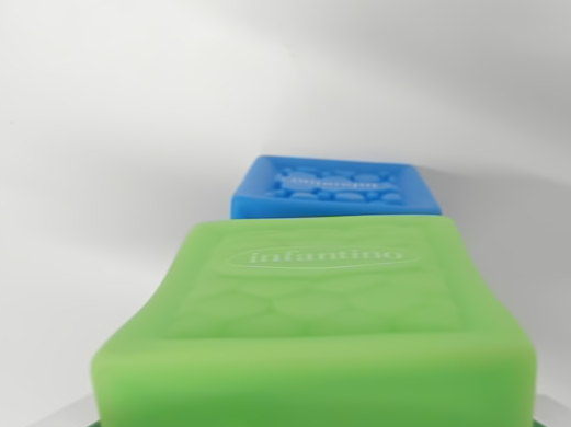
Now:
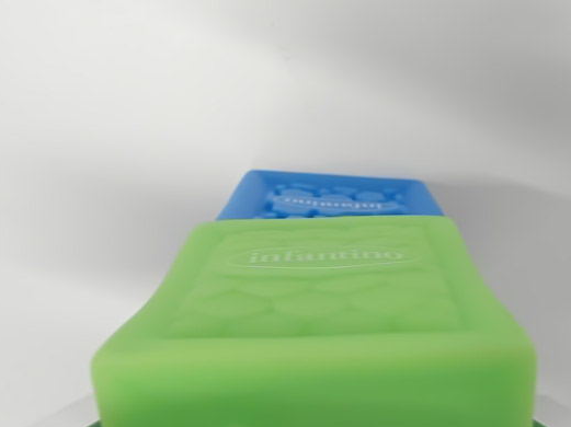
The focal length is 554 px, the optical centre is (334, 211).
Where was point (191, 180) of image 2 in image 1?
[204, 162]
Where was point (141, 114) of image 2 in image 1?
[160, 100]
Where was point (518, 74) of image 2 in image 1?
[507, 68]
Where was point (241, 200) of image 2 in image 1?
[253, 181]
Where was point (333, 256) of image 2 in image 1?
moved
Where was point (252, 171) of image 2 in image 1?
[261, 156]
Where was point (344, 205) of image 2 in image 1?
[344, 184]
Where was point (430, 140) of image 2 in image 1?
[425, 128]
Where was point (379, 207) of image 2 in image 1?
[375, 187]
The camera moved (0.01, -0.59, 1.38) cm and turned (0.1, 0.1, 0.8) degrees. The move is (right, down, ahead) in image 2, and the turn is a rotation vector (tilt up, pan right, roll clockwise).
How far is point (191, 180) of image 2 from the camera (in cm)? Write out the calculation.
Match in image 1: (204, 162)
Lens distortion: small
With the camera's turn undone = (204, 162) rotated by (-0.1, -0.1, -0.8) degrees = (202, 165)
Shift in y = 165 - 180 = -15 px
Pixels from centre = 165 - 211 = -46 px
Depth = (focal length * move down - pixels from centre * move ahead) / shift = (554 * (-0.59) - (-46) * 1.38) / (-15) = (-326.86 - (-63.48)) / (-15) = -263.38 / (-15) = 17.6 cm
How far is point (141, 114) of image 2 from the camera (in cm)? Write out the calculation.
Match in image 1: (160, 100)
Lens distortion: small
With the camera's turn undone = (160, 100) rotated by (-0.1, -0.1, -0.8) degrees = (157, 103)
Shift in x = 157 - 141 = 16 px
Pixels from centre = 157 - 334 = -177 px
Depth = (focal length * move right - pixels from centre * move ahead) / shift = (554 * 0.01 - (-177) * 1.38) / 16 = (5.54 - (-244.26)) / 16 = 249.8 / 16 = 15.6 cm
